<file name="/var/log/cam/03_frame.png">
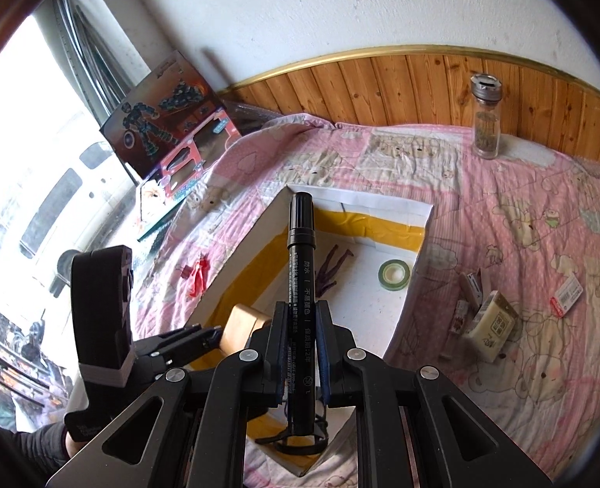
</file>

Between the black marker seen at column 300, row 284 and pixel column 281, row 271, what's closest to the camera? black marker seen at column 300, row 284
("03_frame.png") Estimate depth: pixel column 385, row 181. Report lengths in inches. 18.2
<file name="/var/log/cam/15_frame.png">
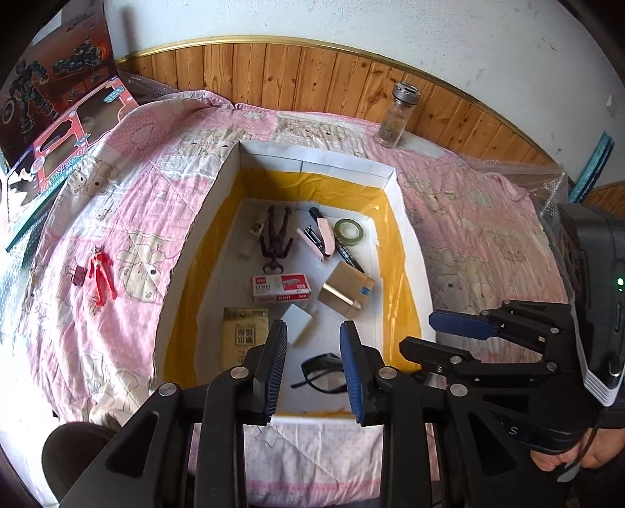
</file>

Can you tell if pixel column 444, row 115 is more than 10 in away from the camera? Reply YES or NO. YES
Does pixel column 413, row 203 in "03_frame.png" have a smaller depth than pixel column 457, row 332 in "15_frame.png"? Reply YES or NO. NO
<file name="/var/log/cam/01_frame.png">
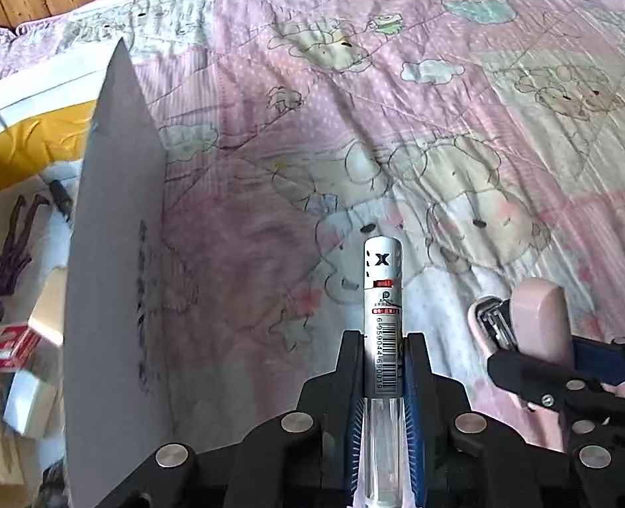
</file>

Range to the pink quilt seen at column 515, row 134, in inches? 12.7
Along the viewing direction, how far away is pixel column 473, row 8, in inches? 17.2
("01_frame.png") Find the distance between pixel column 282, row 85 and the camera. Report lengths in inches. 14.2
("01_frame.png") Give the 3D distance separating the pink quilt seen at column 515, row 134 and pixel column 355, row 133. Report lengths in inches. 5.8
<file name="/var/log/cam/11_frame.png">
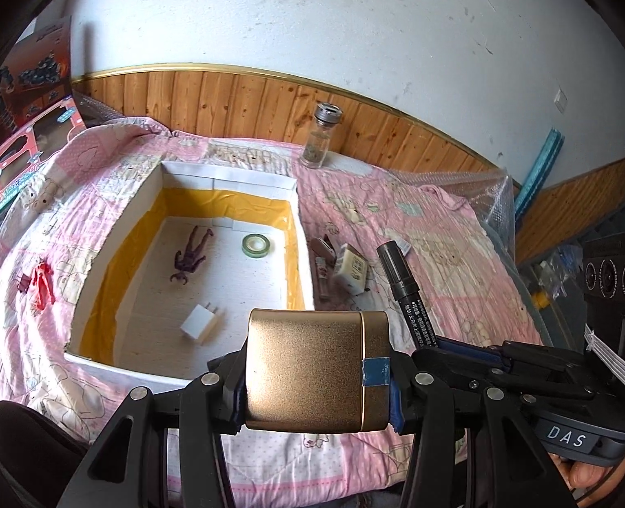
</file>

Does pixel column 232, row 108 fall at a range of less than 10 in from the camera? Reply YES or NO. NO
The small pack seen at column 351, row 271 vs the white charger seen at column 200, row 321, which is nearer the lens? white charger
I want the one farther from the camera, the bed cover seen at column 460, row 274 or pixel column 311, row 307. bed cover seen at column 460, row 274
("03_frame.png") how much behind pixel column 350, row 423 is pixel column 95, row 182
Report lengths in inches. 113.2
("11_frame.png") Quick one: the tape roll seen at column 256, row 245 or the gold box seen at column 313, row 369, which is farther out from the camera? tape roll
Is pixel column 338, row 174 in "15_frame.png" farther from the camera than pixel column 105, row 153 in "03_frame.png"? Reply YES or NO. NO
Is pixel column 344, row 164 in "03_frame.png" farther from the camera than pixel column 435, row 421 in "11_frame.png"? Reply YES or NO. YES
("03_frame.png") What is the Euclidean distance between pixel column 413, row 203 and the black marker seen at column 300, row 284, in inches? 7.8
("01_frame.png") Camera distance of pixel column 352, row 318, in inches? 10.0
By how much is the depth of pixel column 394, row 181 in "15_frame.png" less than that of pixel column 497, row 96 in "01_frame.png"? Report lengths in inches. 1.9
